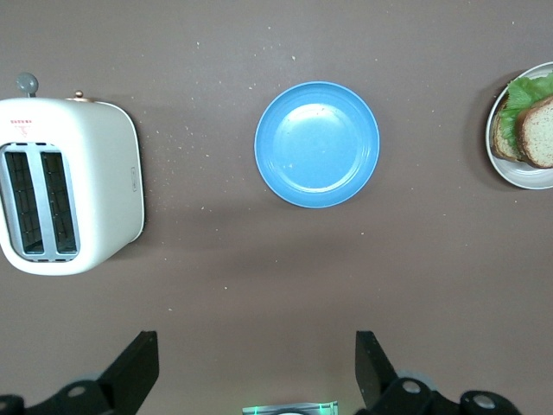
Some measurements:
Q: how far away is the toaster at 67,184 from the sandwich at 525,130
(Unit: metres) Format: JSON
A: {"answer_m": 0.637}
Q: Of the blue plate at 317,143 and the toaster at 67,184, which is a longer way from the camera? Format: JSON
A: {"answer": "blue plate"}
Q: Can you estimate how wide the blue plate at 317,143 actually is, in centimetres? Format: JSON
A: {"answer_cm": 20.0}
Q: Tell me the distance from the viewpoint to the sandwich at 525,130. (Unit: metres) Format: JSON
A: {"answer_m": 0.496}
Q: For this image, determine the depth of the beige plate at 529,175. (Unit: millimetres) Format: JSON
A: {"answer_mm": 562}
